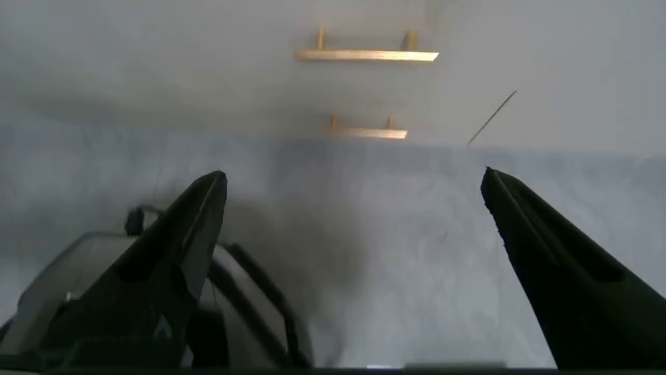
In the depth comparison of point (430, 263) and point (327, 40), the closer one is point (327, 40).
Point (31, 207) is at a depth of 31.4 inches.
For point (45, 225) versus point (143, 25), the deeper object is point (45, 225).
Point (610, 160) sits 25.9 inches from the camera.
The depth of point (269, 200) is 29.2 inches.
